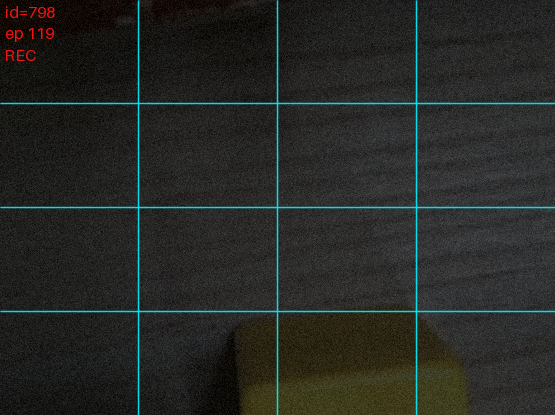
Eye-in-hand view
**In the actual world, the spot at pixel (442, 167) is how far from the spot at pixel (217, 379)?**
0.08 m.

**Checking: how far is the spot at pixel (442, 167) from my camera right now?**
0.21 m.

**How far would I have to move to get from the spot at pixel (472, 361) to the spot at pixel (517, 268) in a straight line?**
0.03 m.

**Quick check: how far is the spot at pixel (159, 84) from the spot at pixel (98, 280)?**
0.05 m.

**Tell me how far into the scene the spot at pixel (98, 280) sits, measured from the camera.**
0.21 m.

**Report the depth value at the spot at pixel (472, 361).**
0.22 m.

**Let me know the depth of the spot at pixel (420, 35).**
0.20 m.

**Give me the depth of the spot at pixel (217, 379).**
0.21 m.

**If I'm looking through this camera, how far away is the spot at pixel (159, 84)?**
0.20 m.

